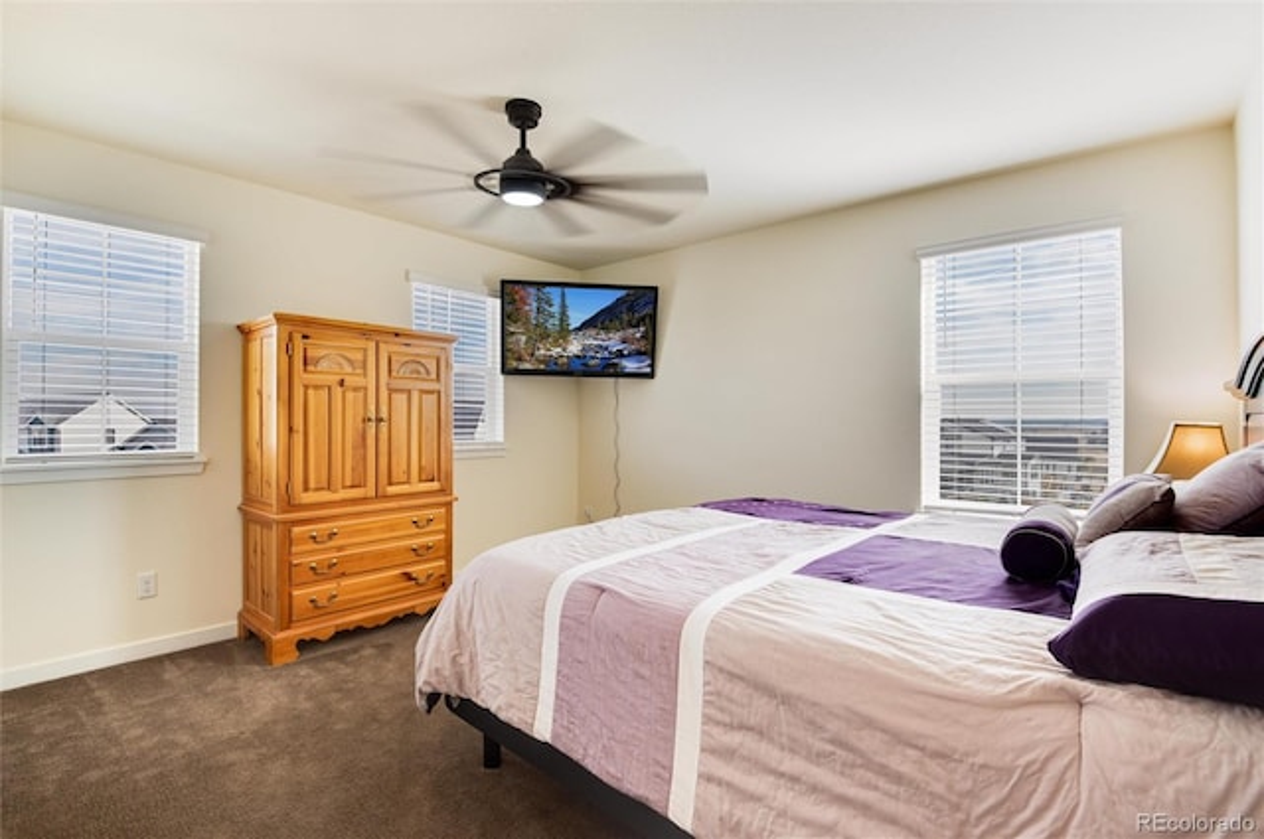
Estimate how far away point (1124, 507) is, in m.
1.67
